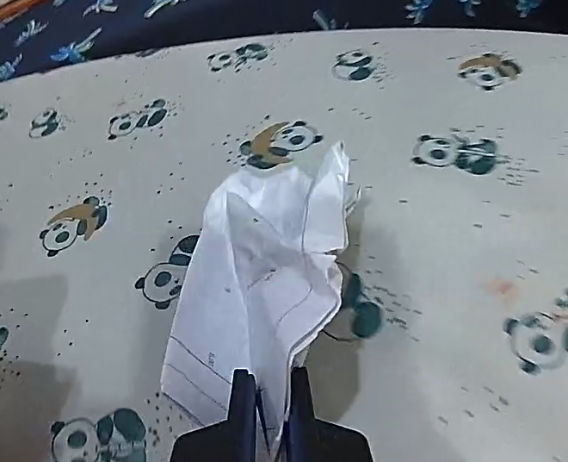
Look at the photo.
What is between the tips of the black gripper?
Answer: The lower end of a crumpled piece of white paper is between the gripper's tips.
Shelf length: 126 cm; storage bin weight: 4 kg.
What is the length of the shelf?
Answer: The shelf is 126 cm long.
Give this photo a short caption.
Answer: Gripper and crumpled paper on panda-print fabric
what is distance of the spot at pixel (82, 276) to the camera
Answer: Close to 0.211 m.
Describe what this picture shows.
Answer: A black two-fingered gripper reaches toward a crumpled white paper lying on a pale cloth printed with pandas, with a dark blue patterned cloth along the top edge.
